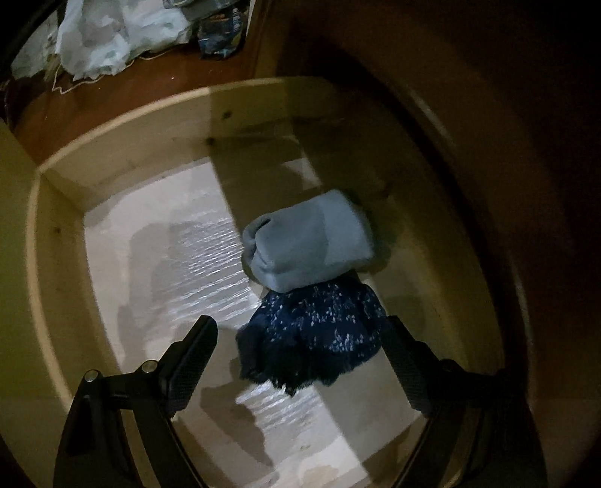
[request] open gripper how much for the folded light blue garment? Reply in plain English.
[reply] The folded light blue garment is roughly 52 mm across.
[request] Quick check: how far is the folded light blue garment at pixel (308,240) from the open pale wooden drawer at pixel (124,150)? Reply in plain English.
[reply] The vector from the folded light blue garment to the open pale wooden drawer has a length of 145 mm.
